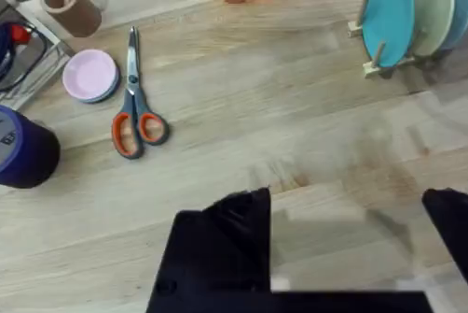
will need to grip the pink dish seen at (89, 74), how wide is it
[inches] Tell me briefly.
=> The breadth of the pink dish seen at (89, 74) is about 3.2 in.
